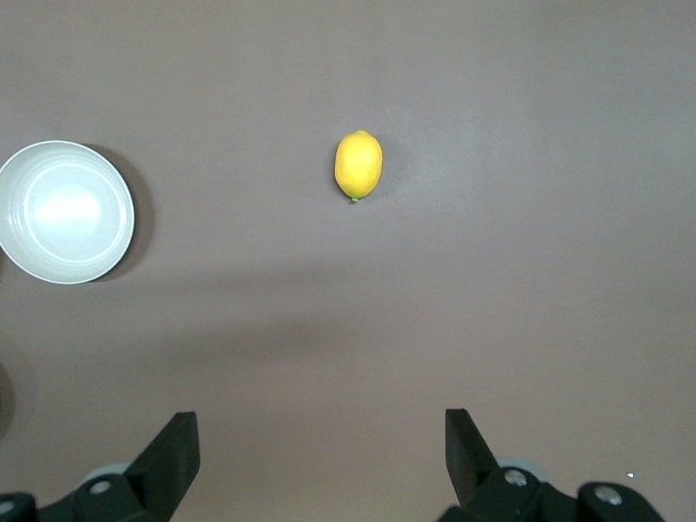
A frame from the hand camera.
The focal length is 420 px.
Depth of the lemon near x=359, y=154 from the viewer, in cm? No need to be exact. 53 centimeters.
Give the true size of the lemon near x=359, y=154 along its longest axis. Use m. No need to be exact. 0.09 meters.
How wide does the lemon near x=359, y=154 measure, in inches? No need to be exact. 2 inches.
